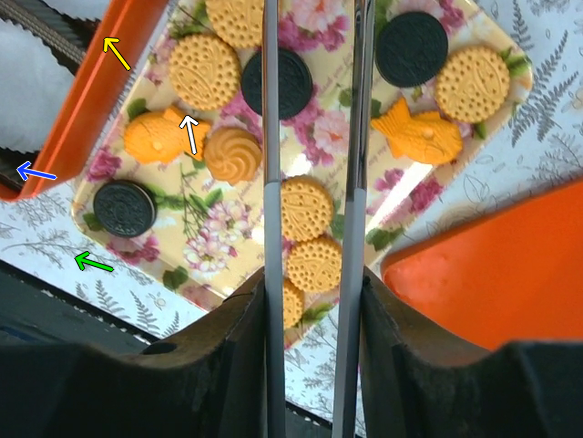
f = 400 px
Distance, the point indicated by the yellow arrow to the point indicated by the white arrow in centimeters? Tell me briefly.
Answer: Just about 7.1 cm.
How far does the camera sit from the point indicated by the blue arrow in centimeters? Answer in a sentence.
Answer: The depth is 28.2 cm.
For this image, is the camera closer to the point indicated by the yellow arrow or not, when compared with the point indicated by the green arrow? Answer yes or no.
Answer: Yes.
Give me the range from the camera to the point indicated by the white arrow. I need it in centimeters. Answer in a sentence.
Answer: The camera is 28.3 cm from the point indicated by the white arrow.
